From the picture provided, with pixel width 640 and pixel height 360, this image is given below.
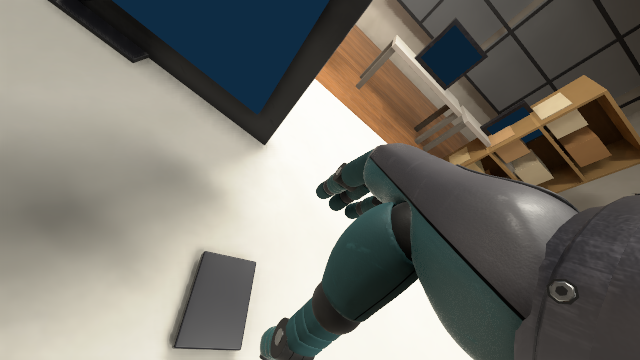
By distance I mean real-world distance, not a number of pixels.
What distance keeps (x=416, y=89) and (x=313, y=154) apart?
4635mm

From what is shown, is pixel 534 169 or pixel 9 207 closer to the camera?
pixel 9 207

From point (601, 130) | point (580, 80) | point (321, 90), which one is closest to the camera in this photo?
point (321, 90)

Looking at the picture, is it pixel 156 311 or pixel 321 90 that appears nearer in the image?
pixel 156 311

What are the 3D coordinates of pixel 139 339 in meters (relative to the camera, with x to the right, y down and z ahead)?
(-0.181, 0.160, 0.238)

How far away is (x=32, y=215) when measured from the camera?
0.236 metres

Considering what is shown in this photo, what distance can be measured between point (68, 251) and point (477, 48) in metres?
3.161

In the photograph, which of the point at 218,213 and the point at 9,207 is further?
the point at 218,213

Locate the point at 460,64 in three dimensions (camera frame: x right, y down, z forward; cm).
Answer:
(148.2, -121.8, 250.6)

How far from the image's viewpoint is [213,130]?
413 millimetres

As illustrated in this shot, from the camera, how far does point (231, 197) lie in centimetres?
37.1

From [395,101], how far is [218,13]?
11.287 ft

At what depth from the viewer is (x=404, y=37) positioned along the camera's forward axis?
410.6cm

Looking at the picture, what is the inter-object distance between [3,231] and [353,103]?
2.569 meters

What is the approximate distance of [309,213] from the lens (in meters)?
0.449

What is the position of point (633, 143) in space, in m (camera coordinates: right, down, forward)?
(3.262, -0.380, 2.472)

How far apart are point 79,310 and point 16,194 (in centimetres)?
13.3

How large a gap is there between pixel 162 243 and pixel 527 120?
136.61 inches

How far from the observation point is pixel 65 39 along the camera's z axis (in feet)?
1.113

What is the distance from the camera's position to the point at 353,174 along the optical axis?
5.94 inches

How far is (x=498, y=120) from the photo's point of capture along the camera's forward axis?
2780mm

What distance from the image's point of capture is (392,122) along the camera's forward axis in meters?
2.943

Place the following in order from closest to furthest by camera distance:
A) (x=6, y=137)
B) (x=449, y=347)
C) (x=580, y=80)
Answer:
1. (x=6, y=137)
2. (x=449, y=347)
3. (x=580, y=80)
